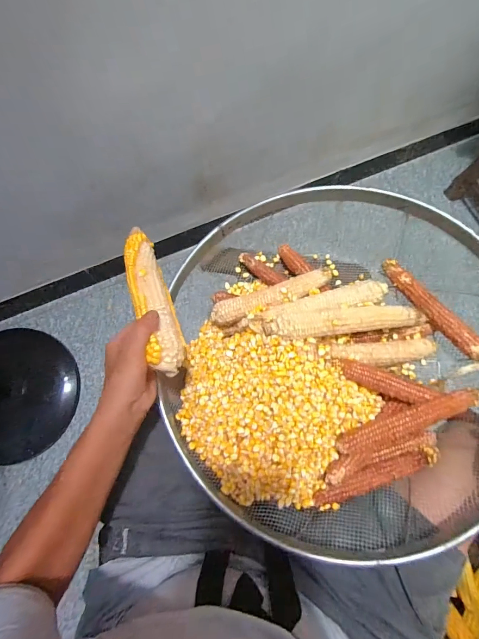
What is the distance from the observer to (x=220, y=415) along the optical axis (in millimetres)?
463

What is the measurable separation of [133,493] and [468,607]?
2.466ft

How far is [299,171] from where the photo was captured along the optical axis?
909 millimetres

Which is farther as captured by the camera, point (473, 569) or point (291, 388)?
point (473, 569)

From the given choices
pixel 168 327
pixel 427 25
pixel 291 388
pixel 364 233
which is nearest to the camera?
pixel 168 327

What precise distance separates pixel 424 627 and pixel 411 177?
1.138 meters

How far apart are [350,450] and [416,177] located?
1013 mm

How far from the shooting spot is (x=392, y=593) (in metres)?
0.420

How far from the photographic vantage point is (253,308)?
51.7 cm

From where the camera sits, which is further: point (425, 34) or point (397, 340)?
point (425, 34)

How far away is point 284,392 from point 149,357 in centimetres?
19.0

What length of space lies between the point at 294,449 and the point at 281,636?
18.4 cm

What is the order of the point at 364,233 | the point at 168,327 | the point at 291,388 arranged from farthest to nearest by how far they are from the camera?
the point at 364,233
the point at 291,388
the point at 168,327

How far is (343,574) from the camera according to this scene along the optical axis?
16.58 inches

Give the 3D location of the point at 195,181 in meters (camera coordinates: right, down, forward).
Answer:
(-0.110, -0.344, 0.821)

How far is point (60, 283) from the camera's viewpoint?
96.5 centimetres

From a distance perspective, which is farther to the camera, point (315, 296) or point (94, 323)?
point (94, 323)

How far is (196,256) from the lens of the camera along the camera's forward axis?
532mm

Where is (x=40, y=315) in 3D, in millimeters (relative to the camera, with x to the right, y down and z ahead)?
(-577, -12, 943)

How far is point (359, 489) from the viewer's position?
1.485ft

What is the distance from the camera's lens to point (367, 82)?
801 millimetres

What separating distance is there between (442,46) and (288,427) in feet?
3.007

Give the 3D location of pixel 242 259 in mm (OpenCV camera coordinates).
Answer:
(4, -105, 581)
